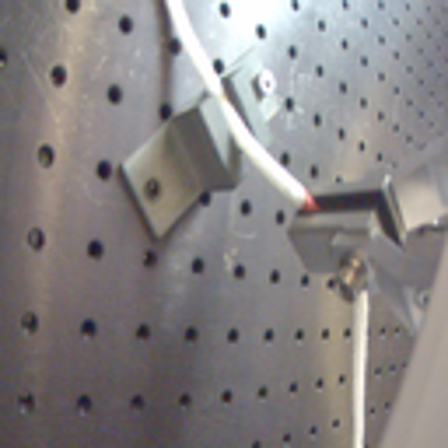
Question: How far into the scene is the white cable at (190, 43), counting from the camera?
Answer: Estimated at 15.1 centimeters.

